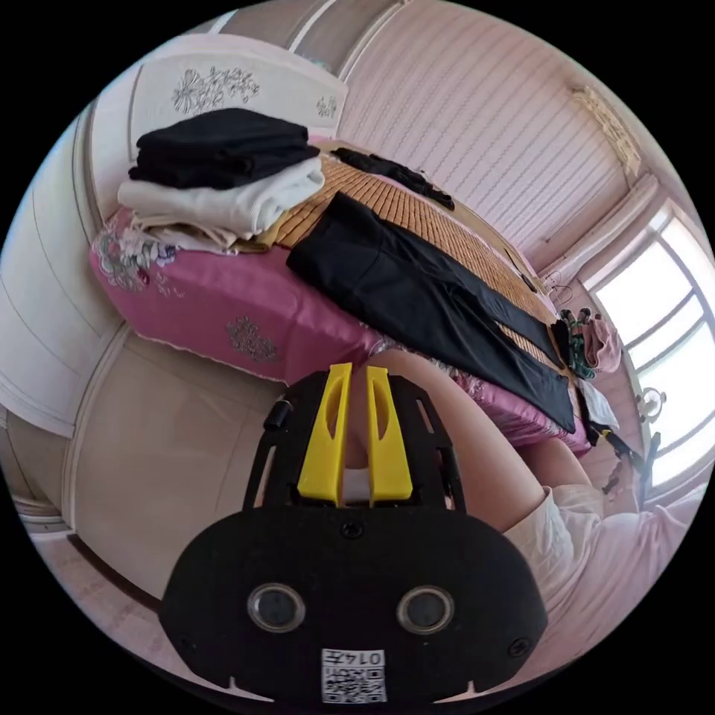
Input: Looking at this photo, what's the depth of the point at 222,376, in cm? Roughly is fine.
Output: roughly 71 cm
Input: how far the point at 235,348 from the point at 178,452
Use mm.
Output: roughly 485 mm
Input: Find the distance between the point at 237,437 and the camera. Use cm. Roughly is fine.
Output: roughly 65 cm
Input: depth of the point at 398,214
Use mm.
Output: roughly 617 mm
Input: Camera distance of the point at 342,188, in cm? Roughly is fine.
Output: roughly 57 cm
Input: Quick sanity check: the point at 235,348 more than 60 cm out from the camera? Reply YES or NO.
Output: NO
